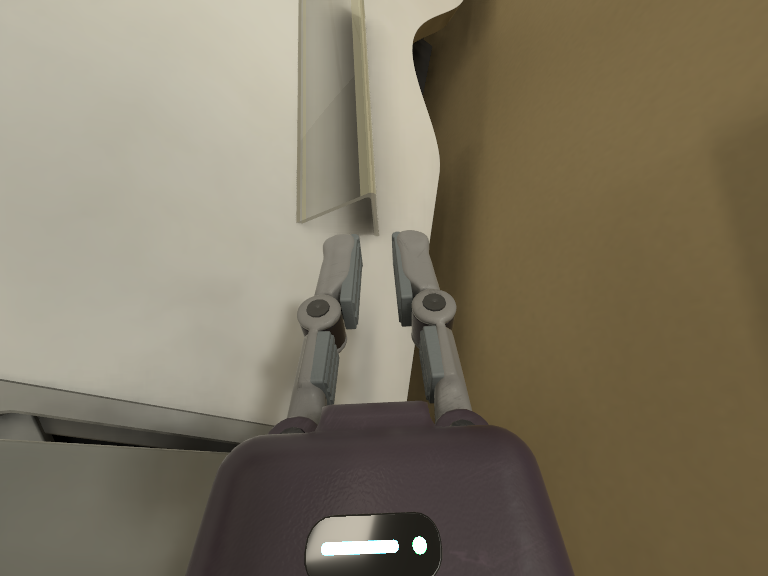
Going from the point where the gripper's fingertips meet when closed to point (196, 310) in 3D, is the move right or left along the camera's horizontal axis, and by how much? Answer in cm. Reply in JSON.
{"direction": "left", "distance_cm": 8.8}

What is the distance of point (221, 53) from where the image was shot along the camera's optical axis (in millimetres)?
203

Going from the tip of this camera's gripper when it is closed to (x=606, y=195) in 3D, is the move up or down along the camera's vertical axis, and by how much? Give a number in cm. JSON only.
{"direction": "up", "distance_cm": 3.9}

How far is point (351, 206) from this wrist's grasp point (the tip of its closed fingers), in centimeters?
11.2

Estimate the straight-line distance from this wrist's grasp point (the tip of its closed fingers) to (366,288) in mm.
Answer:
89

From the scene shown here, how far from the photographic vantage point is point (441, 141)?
14.51 inches

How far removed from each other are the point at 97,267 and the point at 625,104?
0.27 metres

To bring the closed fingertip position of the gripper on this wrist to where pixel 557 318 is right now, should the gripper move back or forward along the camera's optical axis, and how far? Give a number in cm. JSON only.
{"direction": "forward", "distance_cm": 4.5}

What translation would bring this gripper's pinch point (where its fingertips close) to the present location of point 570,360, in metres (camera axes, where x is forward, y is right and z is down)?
(0.031, 0.088, 0.041)

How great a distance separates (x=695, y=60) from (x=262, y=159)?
0.22 metres

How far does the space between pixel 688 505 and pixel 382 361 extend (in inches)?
5.46

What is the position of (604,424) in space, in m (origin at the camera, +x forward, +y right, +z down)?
(0.130, 0.087, 0.054)

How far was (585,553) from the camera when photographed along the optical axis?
0.12m

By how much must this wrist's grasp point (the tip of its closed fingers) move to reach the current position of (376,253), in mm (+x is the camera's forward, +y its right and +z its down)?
(99, -2, -16)

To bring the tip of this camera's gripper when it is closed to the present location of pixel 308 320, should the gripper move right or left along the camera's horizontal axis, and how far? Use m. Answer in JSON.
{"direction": "left", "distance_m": 0.019}

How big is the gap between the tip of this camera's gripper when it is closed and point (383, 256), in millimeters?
102

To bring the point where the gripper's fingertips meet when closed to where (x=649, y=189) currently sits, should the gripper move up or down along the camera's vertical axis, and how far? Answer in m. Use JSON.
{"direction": "up", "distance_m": 0.036}

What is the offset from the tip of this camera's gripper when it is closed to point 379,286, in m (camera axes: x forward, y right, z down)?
(0.093, 0.000, 0.006)

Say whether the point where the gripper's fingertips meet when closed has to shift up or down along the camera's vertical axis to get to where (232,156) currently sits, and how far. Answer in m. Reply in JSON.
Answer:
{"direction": "up", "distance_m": 0.068}

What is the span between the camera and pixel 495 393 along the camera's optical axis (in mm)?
183
